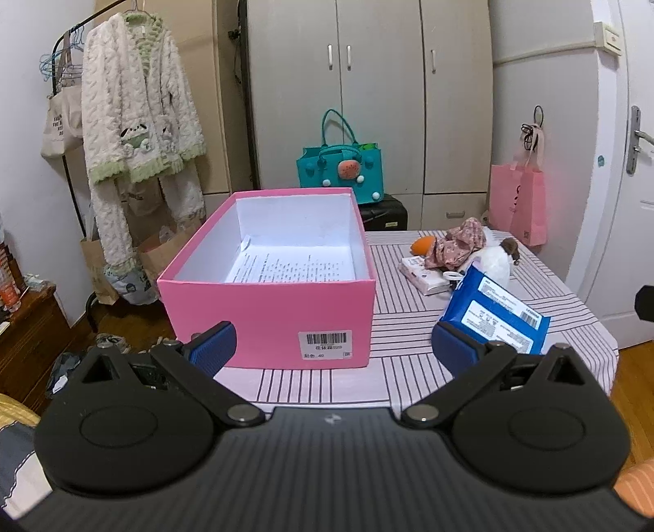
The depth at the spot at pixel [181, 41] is 99 cm.
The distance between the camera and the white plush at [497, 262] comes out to 35 cm.
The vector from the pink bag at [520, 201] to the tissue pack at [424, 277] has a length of 80 cm.
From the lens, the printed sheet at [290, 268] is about 48 cm away.
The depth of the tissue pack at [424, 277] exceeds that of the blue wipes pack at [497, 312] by 12 cm.
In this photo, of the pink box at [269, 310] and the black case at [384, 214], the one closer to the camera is the pink box.
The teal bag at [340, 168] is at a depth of 100 cm.
